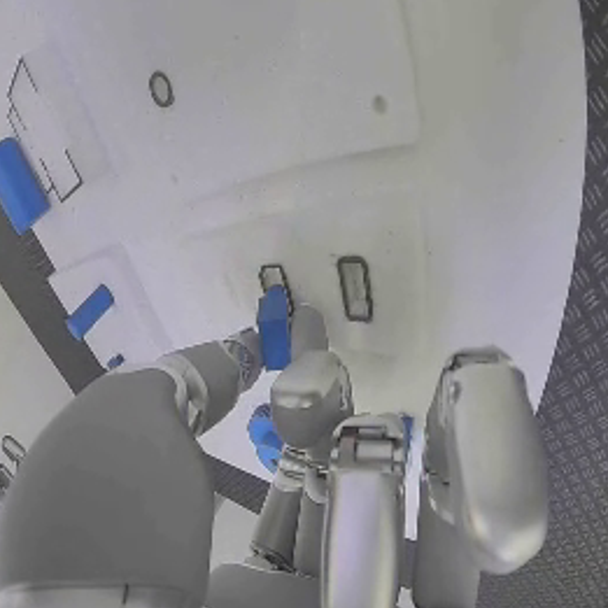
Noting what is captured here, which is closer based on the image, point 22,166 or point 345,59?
point 345,59

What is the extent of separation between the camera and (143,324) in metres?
0.208

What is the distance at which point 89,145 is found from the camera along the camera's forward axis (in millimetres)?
140

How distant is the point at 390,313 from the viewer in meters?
0.122

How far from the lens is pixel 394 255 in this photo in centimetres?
11.1

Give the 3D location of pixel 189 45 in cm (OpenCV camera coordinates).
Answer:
(-3.6, -7.7, 9.8)

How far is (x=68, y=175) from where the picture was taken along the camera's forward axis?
0.465 feet

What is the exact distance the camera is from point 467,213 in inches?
3.81

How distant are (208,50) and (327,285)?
0.273 feet

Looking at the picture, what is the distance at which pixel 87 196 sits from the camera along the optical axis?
0.573 ft

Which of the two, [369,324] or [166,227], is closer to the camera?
[369,324]

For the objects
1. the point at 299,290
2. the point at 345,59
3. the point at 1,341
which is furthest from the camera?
the point at 1,341

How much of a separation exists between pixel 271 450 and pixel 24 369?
59.05 inches

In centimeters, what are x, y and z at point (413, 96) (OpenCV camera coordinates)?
(3.3, -4.8, 8.5)

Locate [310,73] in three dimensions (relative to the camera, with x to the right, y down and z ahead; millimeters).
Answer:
(4, -57, 91)

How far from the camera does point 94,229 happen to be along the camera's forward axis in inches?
7.47

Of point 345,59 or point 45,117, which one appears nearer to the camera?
point 345,59

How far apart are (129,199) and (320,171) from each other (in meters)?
0.113

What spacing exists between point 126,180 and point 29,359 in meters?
1.488

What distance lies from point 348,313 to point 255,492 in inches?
11.09

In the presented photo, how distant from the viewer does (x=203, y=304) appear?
6.99 inches

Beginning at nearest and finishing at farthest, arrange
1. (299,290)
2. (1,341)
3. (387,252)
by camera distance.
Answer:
1. (387,252)
2. (299,290)
3. (1,341)
